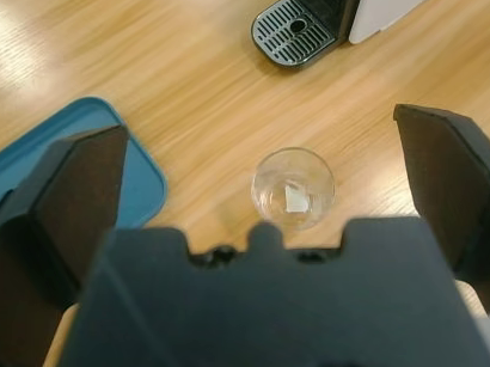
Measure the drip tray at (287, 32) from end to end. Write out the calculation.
Physical size: about 7.3 cm
Edge pixels: (268, 57), (311, 15)
Apparent size = sqrt((311 - 268)^2 + (57 - 15)^2) = 60 px
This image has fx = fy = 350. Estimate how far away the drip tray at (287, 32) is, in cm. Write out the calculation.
Distance = focal length * physical size / apparent size = 350 * 7.3 / 60 = 42.6 cm
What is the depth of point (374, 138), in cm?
39.5
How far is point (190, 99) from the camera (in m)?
0.42
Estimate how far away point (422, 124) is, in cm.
10.6
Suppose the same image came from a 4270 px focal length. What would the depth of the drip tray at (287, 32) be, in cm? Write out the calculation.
Distance = focal length * physical size / apparent size = 4270 * 7.3 / 60 = 519.5 cm
